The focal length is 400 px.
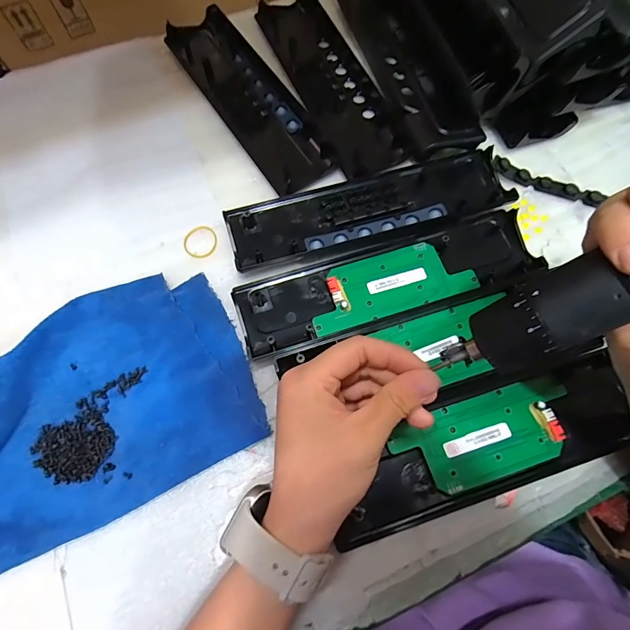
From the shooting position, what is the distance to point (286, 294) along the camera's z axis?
329 mm

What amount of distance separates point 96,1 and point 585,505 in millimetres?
1077

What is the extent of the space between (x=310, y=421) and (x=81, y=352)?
0.206 meters

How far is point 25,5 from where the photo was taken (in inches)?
28.42

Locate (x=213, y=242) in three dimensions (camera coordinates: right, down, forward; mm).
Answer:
(-89, -64, 348)

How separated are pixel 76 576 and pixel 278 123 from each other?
40.0 centimetres

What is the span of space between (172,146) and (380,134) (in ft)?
0.663

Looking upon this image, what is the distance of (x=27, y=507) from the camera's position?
0.270m

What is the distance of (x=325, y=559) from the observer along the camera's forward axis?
0.676 feet

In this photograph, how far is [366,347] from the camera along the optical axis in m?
0.225

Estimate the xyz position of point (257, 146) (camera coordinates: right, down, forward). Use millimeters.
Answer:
(-55, -162, 381)

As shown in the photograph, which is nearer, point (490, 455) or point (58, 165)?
point (490, 455)

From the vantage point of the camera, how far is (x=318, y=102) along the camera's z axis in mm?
398

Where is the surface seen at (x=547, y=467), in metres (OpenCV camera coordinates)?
(0.163, 0.107, 0.280)

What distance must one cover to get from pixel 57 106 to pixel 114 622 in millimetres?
450

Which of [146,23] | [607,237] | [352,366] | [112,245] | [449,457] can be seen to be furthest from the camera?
[146,23]

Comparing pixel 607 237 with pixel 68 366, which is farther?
pixel 68 366

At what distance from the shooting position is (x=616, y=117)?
39.6 cm

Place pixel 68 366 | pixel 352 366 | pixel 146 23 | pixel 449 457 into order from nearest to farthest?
pixel 352 366, pixel 449 457, pixel 68 366, pixel 146 23

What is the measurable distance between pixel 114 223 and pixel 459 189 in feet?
1.015

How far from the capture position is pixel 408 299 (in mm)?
319

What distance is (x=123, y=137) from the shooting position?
15.25 inches
